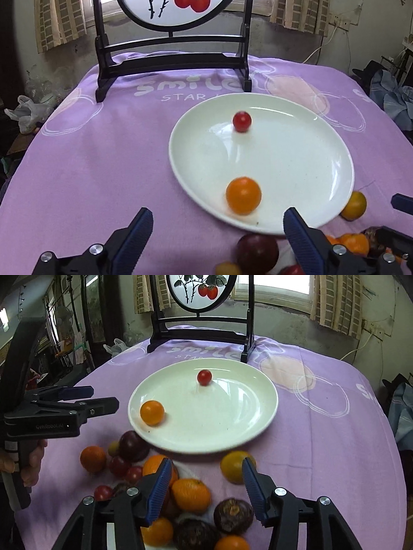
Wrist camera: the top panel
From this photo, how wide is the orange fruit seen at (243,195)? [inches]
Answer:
Just about 1.5 inches.
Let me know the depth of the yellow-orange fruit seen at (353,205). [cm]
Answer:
It's about 18.9 centimetres away.
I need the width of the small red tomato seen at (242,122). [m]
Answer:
Best guess: 0.029 metres.
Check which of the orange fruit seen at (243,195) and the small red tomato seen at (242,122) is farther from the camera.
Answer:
The small red tomato, it's more distant.
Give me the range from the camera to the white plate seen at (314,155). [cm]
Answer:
About 26.9 centimetres.
